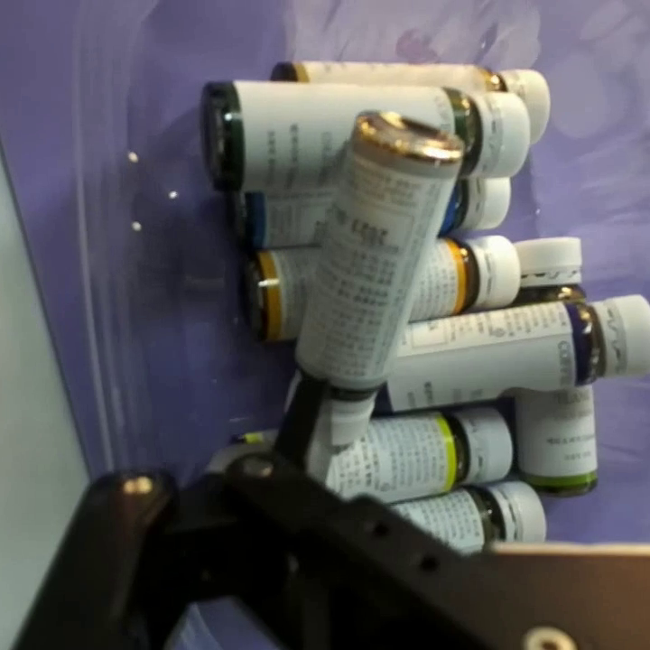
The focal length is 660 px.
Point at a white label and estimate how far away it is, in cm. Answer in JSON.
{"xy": [473, 355], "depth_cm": 17.1}
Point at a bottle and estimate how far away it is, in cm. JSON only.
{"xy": [276, 125], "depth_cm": 14.0}
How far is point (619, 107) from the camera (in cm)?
22.6
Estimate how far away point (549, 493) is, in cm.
18.8
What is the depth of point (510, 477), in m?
0.191
